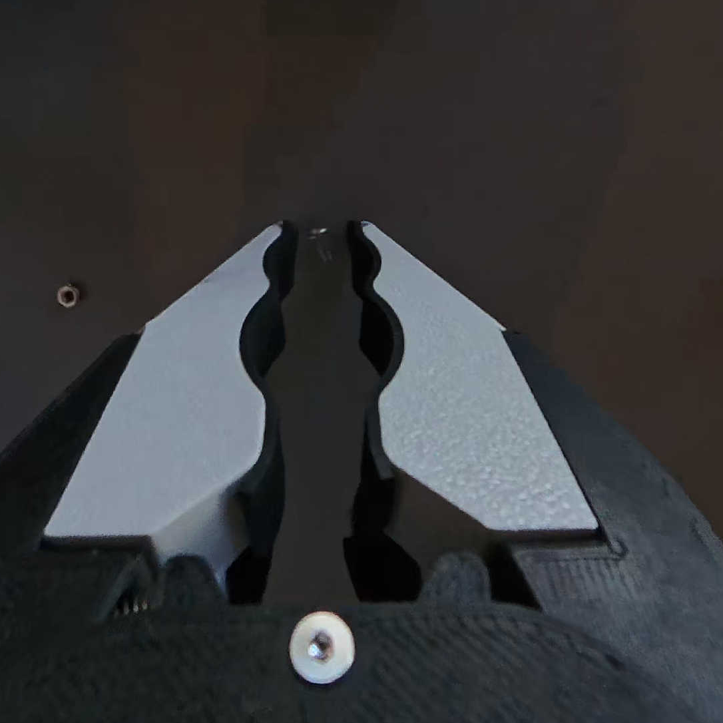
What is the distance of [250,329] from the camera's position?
0.319ft

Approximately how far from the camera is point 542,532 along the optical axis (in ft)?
0.23

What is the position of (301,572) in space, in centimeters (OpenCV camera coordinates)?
(-2.0, 6.3, 18.0)

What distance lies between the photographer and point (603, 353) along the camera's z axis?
6.16 inches

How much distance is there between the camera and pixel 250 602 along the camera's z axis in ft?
0.60

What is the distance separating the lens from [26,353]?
0.551 ft

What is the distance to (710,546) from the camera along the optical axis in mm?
69

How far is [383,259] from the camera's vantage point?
114 mm

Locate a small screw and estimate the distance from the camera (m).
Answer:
[319,236], 0.153 m

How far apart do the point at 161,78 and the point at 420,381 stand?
0.404 ft

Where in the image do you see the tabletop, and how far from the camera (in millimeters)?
(38, 85), 145 millimeters

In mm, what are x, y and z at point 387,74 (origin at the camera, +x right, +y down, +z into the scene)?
(7, -81, 140)

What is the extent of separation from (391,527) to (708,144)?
5.25 inches

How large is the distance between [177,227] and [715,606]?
0.15 metres

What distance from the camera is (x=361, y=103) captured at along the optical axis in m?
0.14
